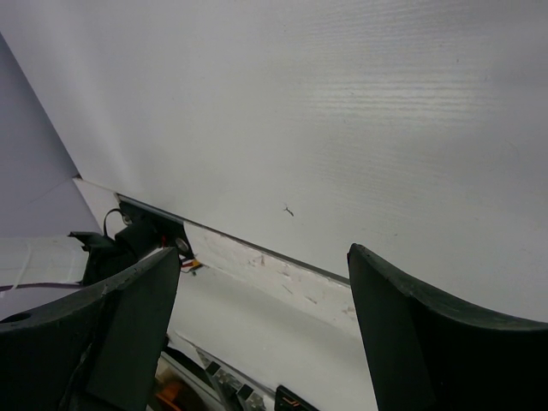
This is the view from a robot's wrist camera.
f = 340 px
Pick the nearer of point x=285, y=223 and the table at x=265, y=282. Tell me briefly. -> I'd say point x=285, y=223.
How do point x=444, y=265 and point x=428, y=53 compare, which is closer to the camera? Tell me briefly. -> Point x=428, y=53, by the look of it.
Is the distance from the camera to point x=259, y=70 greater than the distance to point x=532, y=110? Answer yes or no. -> Yes.
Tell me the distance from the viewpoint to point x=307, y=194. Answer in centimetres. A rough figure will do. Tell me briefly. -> Estimated at 33 centimeters.
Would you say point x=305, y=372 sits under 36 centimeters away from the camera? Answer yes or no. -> No.
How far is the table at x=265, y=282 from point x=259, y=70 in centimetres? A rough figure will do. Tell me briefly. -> About 29 centimeters apart.
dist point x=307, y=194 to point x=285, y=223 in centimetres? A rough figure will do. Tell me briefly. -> Just about 6 centimeters.
